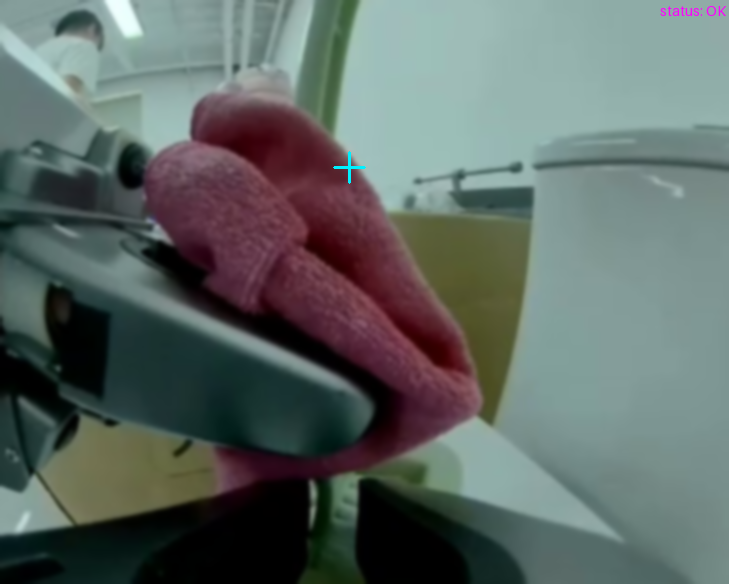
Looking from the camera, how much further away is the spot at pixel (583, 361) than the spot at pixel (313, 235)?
About 14.4 cm further away.
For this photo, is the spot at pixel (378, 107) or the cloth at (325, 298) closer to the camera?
The cloth at (325, 298) is closer.
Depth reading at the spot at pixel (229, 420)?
6.8 cm.
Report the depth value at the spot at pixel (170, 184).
Around 7.6 cm.
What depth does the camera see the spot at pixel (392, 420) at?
9.0 cm, roughly.
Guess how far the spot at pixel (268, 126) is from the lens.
It's roughly 8.8 cm from the lens.
